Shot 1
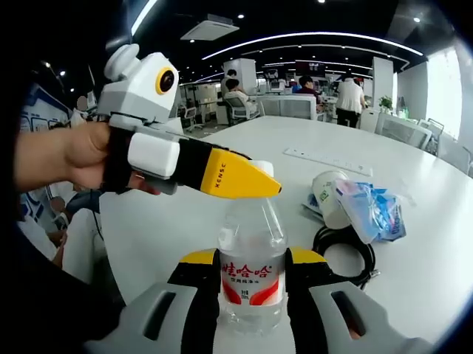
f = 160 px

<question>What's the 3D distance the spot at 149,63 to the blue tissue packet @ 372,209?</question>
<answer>262 millimeters.</answer>
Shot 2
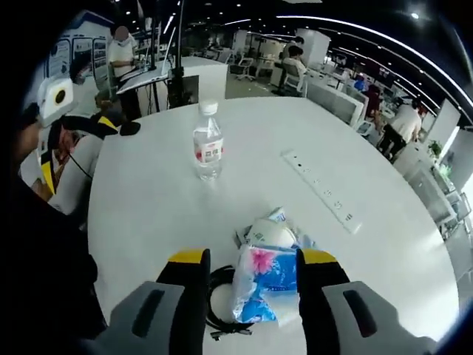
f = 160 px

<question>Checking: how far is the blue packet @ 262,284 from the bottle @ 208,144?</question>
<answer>241 millimeters.</answer>
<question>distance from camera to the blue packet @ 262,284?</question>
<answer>144 millimeters.</answer>
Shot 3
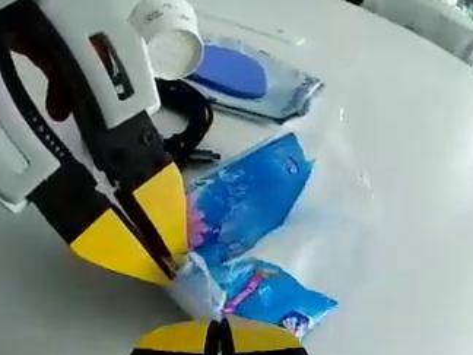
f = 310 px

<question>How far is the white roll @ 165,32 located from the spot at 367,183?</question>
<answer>216 millimeters.</answer>
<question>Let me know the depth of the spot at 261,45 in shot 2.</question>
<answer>3531 millimeters.</answer>
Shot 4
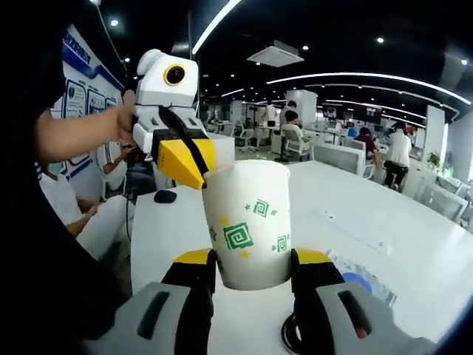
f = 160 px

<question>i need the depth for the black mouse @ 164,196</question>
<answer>558 millimeters.</answer>
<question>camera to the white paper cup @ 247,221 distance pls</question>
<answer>94 millimeters.</answer>
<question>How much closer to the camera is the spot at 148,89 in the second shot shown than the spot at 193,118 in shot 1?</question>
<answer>2866 millimeters.</answer>
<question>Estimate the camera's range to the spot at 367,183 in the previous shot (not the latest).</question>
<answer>256 millimeters.</answer>
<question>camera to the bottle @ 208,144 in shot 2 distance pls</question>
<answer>276 millimeters.</answer>
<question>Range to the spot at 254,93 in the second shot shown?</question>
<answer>2979 millimeters.</answer>
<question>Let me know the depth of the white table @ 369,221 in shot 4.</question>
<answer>427 millimeters.</answer>
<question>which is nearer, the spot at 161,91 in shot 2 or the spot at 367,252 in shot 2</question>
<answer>The spot at 367,252 in shot 2.</answer>
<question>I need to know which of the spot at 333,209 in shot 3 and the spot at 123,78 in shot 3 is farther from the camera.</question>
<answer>The spot at 333,209 in shot 3.</answer>
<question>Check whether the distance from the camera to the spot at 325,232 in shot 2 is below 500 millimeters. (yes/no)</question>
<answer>Yes.</answer>
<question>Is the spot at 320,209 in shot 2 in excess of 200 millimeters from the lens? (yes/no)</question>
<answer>Yes.</answer>
